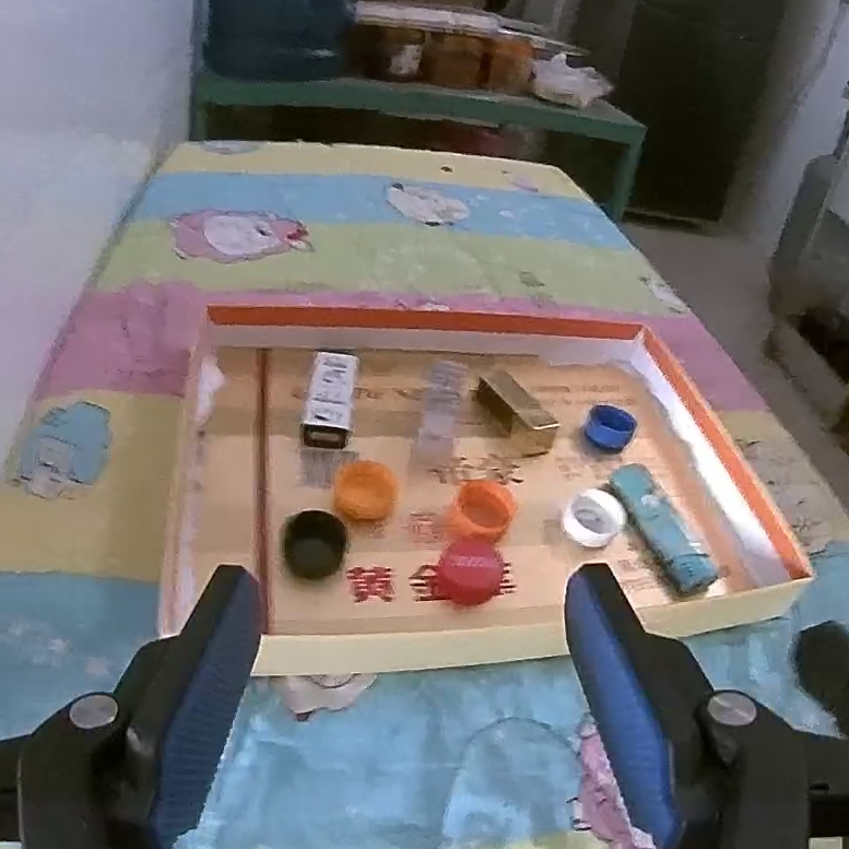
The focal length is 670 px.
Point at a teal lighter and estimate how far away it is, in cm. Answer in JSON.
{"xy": [665, 527], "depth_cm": 32.8}
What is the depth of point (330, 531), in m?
0.296
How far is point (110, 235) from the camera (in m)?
0.532
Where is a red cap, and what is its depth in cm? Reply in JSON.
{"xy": [470, 572], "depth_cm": 29.0}
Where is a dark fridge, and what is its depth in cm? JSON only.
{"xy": [698, 13], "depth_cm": 180.5}
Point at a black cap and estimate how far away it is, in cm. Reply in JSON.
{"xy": [315, 542], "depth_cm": 29.3}
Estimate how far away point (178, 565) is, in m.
0.263
